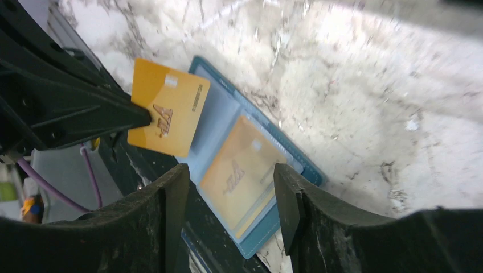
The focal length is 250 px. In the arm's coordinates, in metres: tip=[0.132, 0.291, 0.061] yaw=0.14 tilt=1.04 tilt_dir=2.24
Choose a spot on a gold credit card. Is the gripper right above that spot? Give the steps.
Gold credit card: at (170, 91)
Going straight down, the gripper lands at: (271, 161)
Error right in the image ≈ -0.058 m
Error up in the image ≈ 0.053 m
Image right, in the arm's axes = (cos(yaw), sin(yaw)) = (cos(0.14), sin(0.14)) = (0.990, 0.140)
Image up, in the arm's axes = (-sin(yaw), cos(yaw)) = (-0.140, 0.990)
Move = error right × image right + error up × image up = -0.058 × (0.990, 0.140) + 0.053 × (-0.140, 0.990) = (-0.065, 0.044) m
New position = tip + move = (0.132, 0.291) + (-0.065, 0.044) = (0.067, 0.335) m
Length of the move = √((-0.065)² + 0.044²) = 0.078 m
Lined up (within 0.02 m)? 0.078 ≥ 0.02, so no
